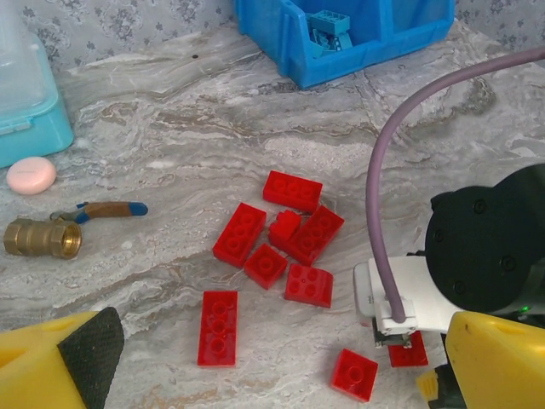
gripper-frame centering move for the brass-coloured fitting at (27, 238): left by 24.3 cm; down by 9.4 cm
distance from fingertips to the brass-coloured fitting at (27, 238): 32.9 cm
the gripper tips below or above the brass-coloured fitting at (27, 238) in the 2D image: below
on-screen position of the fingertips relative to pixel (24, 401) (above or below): above
